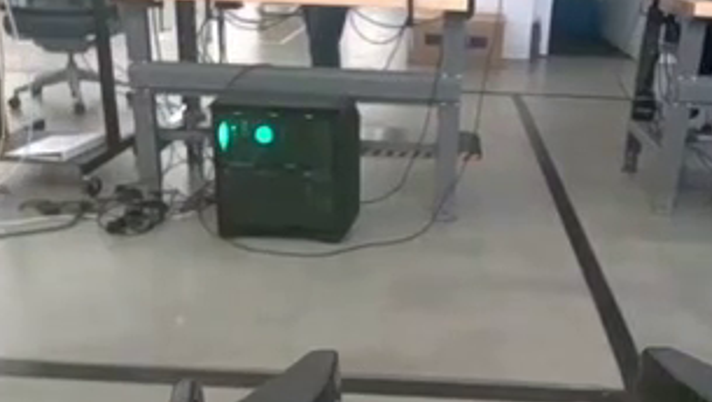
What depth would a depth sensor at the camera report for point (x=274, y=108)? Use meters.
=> 2.66 m
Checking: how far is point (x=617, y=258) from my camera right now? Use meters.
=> 2.66 m
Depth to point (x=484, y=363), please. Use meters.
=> 2.00 m
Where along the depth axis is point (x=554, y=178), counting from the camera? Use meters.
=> 3.48 m
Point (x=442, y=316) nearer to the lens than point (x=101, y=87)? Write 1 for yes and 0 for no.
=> 1
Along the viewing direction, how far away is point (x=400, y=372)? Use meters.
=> 1.97 m
